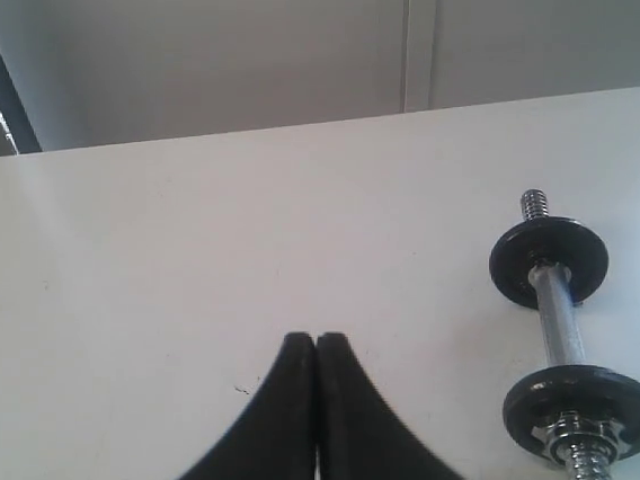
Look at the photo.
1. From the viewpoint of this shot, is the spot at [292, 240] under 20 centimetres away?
No
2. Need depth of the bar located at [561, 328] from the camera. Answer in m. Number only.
0.400
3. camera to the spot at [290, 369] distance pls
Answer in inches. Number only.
3.9
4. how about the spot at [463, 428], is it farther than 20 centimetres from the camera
Yes
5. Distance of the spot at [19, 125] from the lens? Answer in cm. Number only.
113.0
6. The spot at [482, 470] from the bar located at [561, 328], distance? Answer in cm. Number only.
11.2
